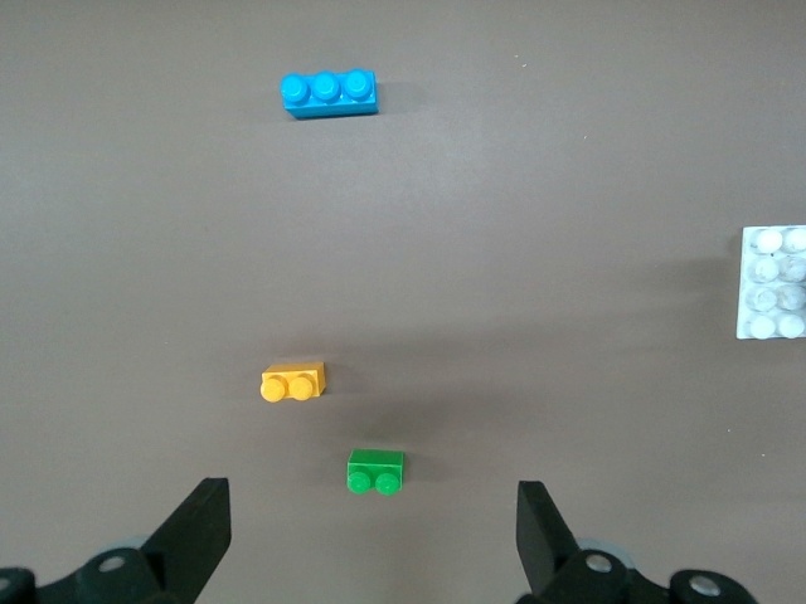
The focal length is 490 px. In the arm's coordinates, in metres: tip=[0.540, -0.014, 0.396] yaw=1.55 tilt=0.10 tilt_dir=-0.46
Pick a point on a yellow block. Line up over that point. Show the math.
Yellow block: at (300, 380)
Where the gripper would land: (413, 299)
Gap right in the picture ≈ -0.121 m
Gap up in the picture ≈ -0.079 m
Picture right, in the arm's axes = (cos(yaw), sin(yaw)) = (cos(1.55), sin(1.55)) = (0.021, 1.000)
Picture up, in the arm's axes = (-sin(yaw), cos(yaw)) = (-1.000, 0.021)
Move = gap right × picture right + gap up × picture up = -0.121 × (0.021, 1.000) + (-0.079) × (-1.000, 0.021) = (0.076, -0.123) m
Goal = tip + move = (0.540, -0.014) + (0.076, -0.123) = (0.616, -0.137) m
Length of the move = √(0.076² + (-0.123)²) = 0.145 m
Lined up before moving (within 0.02 m)? 0.145 ≥ 0.02, so no
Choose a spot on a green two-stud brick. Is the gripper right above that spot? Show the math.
Green two-stud brick: at (375, 468)
Where the gripper would land: (413, 299)
Gap right in the picture ≈ -0.044 m
Gap up in the picture ≈ -0.187 m
Picture right, in the arm's axes = (cos(yaw), sin(yaw)) = (cos(1.55), sin(1.55)) = (0.021, 1.000)
Picture up, in the arm's axes = (-sin(yaw), cos(yaw)) = (-1.000, 0.021)
Move = gap right × picture right + gap up × picture up = -0.044 × (0.021, 1.000) + (-0.187) × (-1.000, 0.021) = (0.186, -0.048) m
Goal = tip + move = (0.540, -0.014) + (0.186, -0.048) = (0.726, -0.062) m
Length of the move = √(0.186² + (-0.048)²) = 0.192 m
Lined up (within 0.02 m)? 0.192 ≥ 0.02, so no
